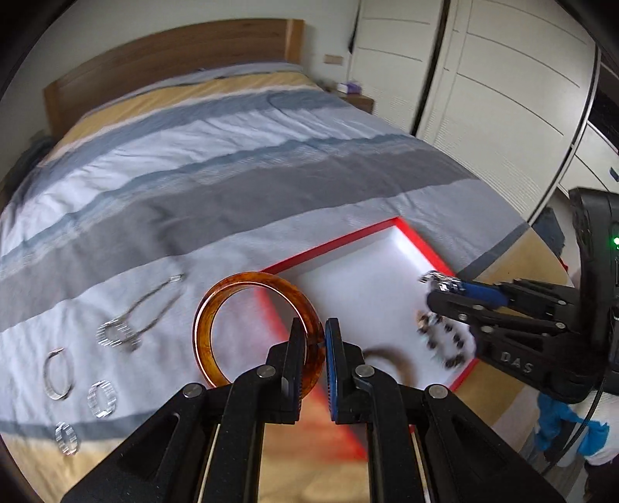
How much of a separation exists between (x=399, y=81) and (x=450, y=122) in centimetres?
49.0

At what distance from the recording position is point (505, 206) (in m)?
0.477

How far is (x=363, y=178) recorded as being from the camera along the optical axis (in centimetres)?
43.0

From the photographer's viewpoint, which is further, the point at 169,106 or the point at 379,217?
the point at 169,106

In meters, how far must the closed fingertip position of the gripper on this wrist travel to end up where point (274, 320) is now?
0.086

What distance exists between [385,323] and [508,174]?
121.5 centimetres

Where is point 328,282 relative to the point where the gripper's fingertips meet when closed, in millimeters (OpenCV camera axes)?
(16, -13, 146)

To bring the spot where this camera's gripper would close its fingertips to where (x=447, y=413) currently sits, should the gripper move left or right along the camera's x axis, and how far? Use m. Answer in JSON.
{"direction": "right", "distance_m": 0.037}

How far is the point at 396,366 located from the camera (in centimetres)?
22.4

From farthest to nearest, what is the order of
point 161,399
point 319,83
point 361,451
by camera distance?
point 319,83
point 161,399
point 361,451

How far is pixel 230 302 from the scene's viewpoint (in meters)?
0.245

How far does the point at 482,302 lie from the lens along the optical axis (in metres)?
0.132

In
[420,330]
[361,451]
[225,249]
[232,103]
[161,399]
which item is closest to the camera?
[361,451]

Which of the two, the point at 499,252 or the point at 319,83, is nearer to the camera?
the point at 499,252

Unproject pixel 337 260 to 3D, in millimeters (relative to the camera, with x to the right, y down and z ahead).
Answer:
(29, -4, 296)

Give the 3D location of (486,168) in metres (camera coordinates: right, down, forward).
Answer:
(0.929, -0.515, 0.966)

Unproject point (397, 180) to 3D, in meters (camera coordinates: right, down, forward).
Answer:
(0.168, -0.169, 0.444)

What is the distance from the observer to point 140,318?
0.701 ft

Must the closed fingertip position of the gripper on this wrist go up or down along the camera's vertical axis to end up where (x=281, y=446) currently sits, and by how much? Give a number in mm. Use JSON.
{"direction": "down", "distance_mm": 124}

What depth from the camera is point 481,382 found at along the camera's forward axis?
20.8cm

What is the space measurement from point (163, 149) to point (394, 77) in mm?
1548

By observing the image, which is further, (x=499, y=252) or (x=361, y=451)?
(x=499, y=252)

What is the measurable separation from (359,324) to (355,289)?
1.74 inches

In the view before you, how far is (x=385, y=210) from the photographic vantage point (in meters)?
0.374

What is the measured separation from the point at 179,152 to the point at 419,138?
56.23 inches

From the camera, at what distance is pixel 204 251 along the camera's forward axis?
0.285m

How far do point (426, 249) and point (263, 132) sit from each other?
1.626ft
